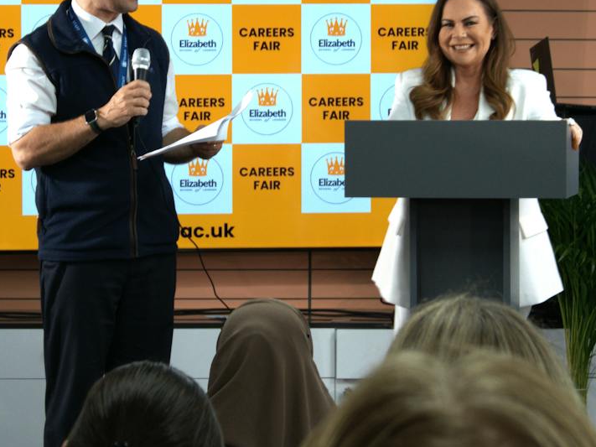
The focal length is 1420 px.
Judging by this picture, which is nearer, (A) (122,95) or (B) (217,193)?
(A) (122,95)

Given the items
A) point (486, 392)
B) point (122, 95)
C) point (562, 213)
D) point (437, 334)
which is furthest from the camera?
point (562, 213)

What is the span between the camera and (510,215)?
304 cm

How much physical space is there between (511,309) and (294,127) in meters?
3.92

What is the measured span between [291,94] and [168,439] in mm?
4039

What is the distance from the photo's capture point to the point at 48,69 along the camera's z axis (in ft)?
12.5

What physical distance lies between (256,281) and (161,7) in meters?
1.20

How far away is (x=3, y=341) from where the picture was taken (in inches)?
213

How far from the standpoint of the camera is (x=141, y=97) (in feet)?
11.9

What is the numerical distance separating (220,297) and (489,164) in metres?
3.13

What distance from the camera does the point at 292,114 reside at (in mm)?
5746

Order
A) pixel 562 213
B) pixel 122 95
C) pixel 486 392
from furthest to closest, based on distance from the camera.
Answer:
1. pixel 562 213
2. pixel 122 95
3. pixel 486 392

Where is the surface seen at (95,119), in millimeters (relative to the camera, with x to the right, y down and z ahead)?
(-526, -270, 3677)

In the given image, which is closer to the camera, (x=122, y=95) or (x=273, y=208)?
(x=122, y=95)

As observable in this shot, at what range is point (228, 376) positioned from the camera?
9.26 ft

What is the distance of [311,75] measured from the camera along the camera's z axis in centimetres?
574

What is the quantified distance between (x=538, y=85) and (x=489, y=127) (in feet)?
2.36

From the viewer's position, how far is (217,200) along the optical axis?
18.9 ft

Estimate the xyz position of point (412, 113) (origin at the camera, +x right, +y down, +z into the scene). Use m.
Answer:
(0.29, -0.28, 3.62)

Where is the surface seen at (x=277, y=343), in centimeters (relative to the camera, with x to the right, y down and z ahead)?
(-4, 23, 280)

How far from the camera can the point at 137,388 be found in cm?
179

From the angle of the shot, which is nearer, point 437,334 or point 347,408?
point 347,408

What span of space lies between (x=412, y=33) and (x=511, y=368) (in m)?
5.08
